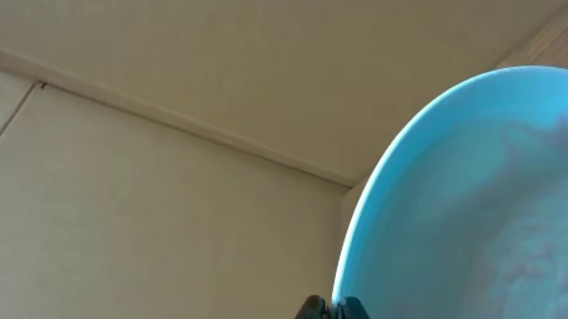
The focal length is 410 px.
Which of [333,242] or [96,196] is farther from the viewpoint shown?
[333,242]

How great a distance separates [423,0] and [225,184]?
1.706 feet

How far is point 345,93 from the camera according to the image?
26.94 inches

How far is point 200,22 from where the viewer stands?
614mm

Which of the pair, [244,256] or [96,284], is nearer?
[96,284]

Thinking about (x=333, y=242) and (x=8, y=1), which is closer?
(x=8, y=1)

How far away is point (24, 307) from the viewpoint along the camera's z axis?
635 millimetres

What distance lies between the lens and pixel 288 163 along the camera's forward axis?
90.4 centimetres

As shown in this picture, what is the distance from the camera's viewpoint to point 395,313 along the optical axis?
4.64 inches

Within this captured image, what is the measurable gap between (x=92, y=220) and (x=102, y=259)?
0.071 m

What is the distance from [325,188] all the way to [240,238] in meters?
0.239

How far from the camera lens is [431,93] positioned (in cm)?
64.7

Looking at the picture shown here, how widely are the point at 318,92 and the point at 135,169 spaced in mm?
376

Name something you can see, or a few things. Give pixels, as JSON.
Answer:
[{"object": "pale blue plate", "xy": [533, 233]}]

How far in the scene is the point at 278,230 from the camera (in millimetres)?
848

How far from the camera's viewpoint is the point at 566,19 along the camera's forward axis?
0.473m

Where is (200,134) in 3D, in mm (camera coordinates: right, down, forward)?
(-168, -51, 866)

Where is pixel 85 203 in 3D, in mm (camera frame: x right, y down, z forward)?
(-336, 76, 739)
